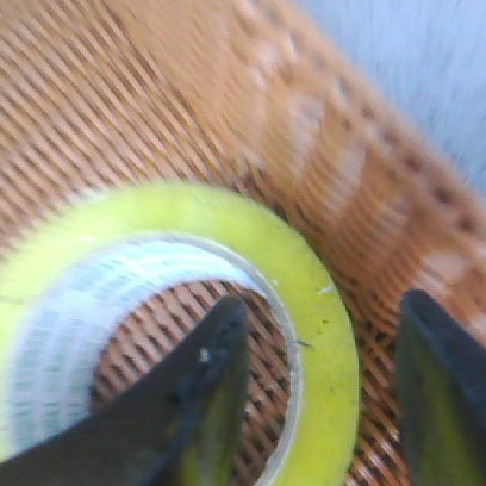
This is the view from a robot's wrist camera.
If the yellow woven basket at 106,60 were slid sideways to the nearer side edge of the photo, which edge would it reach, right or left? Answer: left
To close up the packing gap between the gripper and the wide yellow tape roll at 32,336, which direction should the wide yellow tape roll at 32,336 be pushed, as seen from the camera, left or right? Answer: right
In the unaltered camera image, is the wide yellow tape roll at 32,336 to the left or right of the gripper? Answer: left
